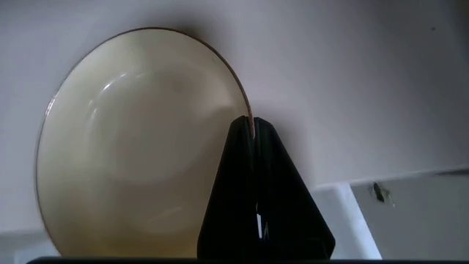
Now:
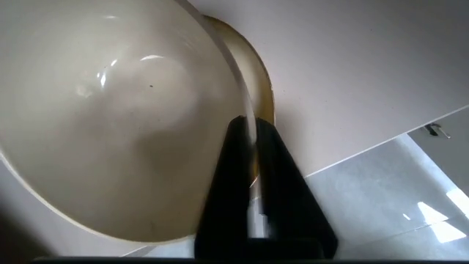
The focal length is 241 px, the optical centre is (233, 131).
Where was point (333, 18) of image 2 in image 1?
[341, 46]
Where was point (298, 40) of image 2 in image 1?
[302, 54]
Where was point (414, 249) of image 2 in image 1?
out of view
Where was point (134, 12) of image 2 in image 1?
out of view
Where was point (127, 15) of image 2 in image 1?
out of view
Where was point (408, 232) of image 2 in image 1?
out of view
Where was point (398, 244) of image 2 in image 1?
out of view
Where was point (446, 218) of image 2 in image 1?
out of view
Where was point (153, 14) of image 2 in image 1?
out of view
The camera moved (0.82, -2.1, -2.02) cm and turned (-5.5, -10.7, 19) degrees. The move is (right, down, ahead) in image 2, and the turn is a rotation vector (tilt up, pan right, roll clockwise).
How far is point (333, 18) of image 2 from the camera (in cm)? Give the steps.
Match in image 1: (341, 46)
Lens distortion: small
With the camera's turn undone = (341, 46) rotated by (5.5, 10.7, -19) degrees = (362, -35)
Shift in y = -35 - 18 = -53 px
Pixels from centre = -35 - 131 = -166 px
Depth = (focal length * move down - pixels from centre * move ahead) / shift = (241 * (-2.1) - (-166) * (-2.02)) / (-53) = (-506.1 - 335.32) / (-53) = -841.42 / (-53) = 15.9 cm
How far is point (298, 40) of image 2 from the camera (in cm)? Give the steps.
Match in image 1: (302, 54)
Lens distortion: small
With the camera's turn undone = (302, 54) rotated by (5.5, 10.7, -19) degrees = (320, -7)
Shift in y = -7 - 40 = -47 px
Pixels from centre = -7 - 131 = -138 px
Depth = (focal length * move down - pixels from centre * move ahead) / shift = (241 * (-2.1) - (-138) * (-2.02)) / (-47) = (-506.1 - 278.76) / (-47) = -784.86 / (-47) = 16.7 cm
